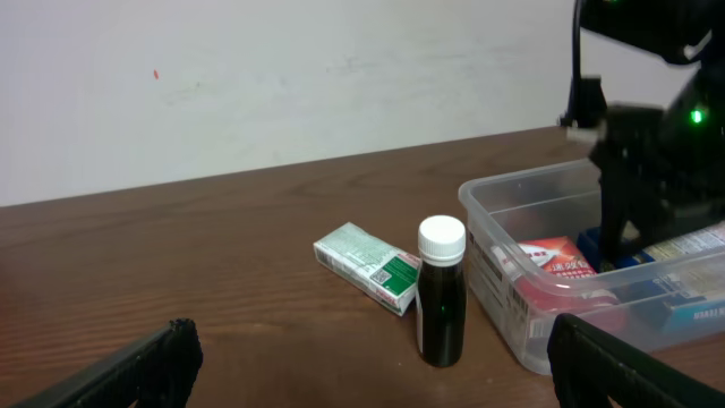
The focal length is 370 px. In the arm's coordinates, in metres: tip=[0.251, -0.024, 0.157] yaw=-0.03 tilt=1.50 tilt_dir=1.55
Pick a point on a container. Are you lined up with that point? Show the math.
Container: pixel (532, 204)
Where the gripper would land if lowered vertically: below the picture
Error right in the picture ≈ 0.143 m
Error up in the picture ≈ 0.220 m
Picture right, in the arm's axes = (cos(yaw), sin(yaw)) = (cos(-0.03), sin(-0.03)) = (1.000, -0.030)
Picture up, in the arm's axes = (-sin(yaw), cos(yaw)) = (0.030, 1.000)
Move = error right × picture right + error up × picture up = 0.143 × (1.000, -0.030) + 0.220 × (0.030, 1.000) = (0.150, 0.216) m
Goal = tip + move = (0.251, -0.024) + (0.150, 0.216) = (0.401, 0.192) m
Distance to move = √(0.150² + 0.216²) = 0.263 m
Lined up (within 0.02 m)? 0.263 ≥ 0.02, so no
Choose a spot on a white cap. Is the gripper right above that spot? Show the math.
White cap: pixel (442, 231)
Where the gripper would land if lowered vertically: below the picture
Error right in the picture ≈ 0.043 m
Error up in the picture ≈ 0.124 m
Picture right, in the arm's axes = (cos(yaw), sin(yaw)) = (cos(-0.03), sin(-0.03)) = (1.000, -0.030)
Picture up, in the arm's axes = (-sin(yaw), cos(yaw)) = (0.030, 1.000)
Move = error right × picture right + error up × picture up = 0.043 × (1.000, -0.030) + 0.124 × (0.030, 1.000) = (0.047, 0.123) m
Goal = tip + move = (0.251, -0.024) + (0.047, 0.123) = (0.298, 0.099) m
Distance to move = √(0.047² + 0.123²) = 0.132 m
Lined up (within 0.02 m)? 0.132 ≥ 0.02, so no
